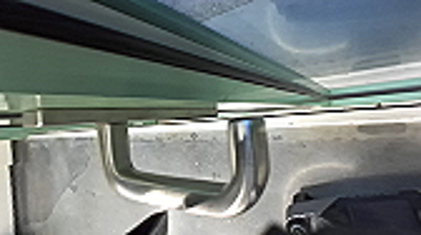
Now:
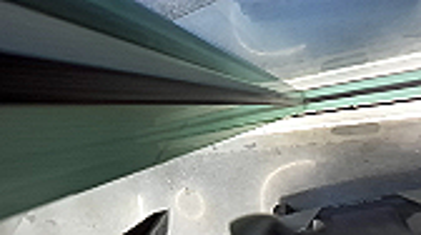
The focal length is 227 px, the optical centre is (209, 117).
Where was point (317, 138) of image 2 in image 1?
[342, 134]
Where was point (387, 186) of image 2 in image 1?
[409, 185]
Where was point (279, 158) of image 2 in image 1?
[303, 151]
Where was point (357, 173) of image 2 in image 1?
[379, 170]
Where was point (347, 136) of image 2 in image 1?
[372, 134]
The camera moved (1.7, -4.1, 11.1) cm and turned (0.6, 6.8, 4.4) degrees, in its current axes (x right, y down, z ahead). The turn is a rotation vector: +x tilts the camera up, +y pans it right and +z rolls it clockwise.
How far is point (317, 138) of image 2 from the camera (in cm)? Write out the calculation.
Same point in image 1: (342, 134)
Lens distortion: small
Corrected for the turn = (342, 134) rotated by (-0.6, -6.8, -4.4) degrees = (309, 127)
Parallax in y = 127 − 138 = -11 px
Pixels from centre = 127 − 117 = 10 px
Depth = (focal length × move down − pixels from centre × move ahead) ÷ parallax = (227 × (-4.1) − 10 × 11.1) ÷ (-11) = (-930.7 − 111) ÷ (-11) = -1041.7 ÷ (-11) = 94.7 cm
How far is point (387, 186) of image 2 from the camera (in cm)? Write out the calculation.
Same point in image 1: (409, 185)
Lens distortion: small
Corrected for the turn = (409, 185) rotated by (-0.6, -6.8, -4.4) degrees = (370, 168)
Parallax in y = 168 − 186 = -18 px
Pixels from centre = 168 − 117 = 51 px
Depth = (focal length × move down − pixels from centre × move ahead) ÷ parallax = (227 × (-4.1) − 51 × 11.1) ÷ (-18) = (-930.7 − 566.1) ÷ (-18) = -1496.8 ÷ (-18) = 83.2 cm
